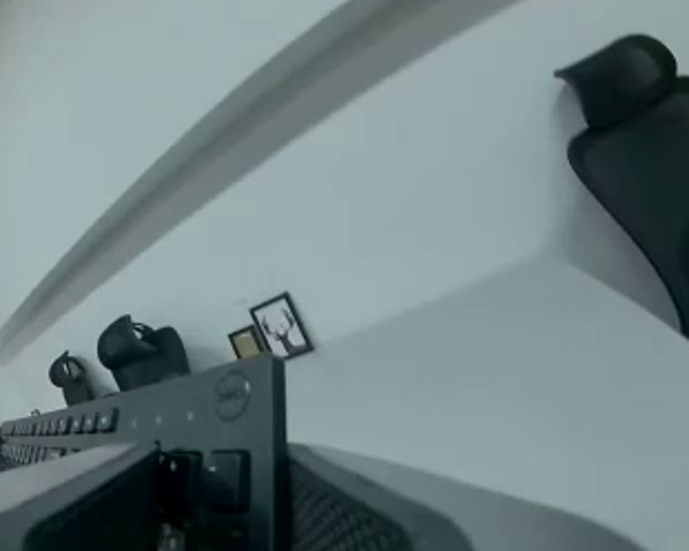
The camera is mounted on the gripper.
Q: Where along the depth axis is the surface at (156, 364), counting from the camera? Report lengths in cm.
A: I'd estimate 101.2 centimetres.
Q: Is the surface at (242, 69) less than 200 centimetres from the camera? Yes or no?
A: yes
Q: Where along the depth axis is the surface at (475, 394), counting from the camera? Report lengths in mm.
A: The camera is 967 millimetres from the surface at (475, 394).
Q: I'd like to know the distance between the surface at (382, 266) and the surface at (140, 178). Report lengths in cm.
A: ~74.9 centimetres
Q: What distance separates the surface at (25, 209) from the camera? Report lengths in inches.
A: It's about 38.1 inches away.
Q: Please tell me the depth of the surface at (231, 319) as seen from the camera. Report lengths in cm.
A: Depth: 107.9 centimetres.
